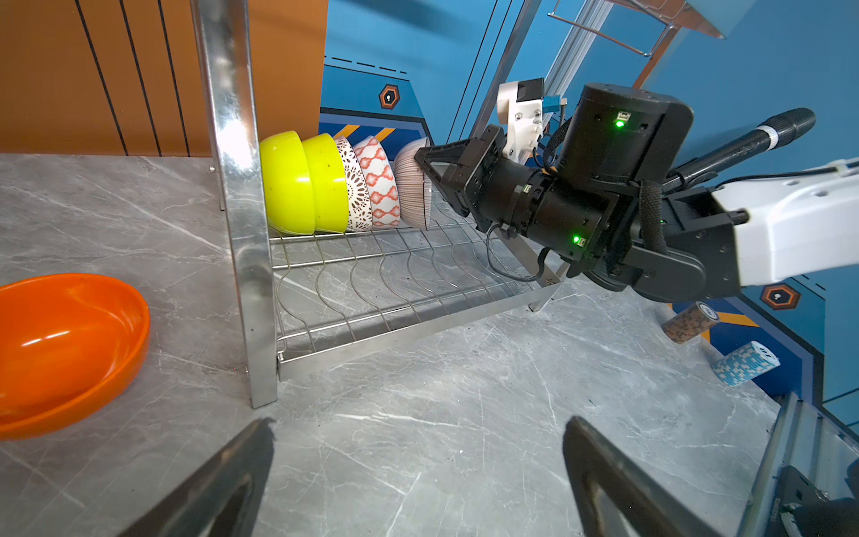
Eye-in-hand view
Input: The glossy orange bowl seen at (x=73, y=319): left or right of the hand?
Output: left
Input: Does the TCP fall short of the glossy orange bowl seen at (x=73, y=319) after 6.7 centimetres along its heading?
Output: yes
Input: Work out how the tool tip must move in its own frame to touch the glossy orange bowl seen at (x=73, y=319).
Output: left 27.0 centimetres / down 5.4 centimetres / forward 12.7 centimetres
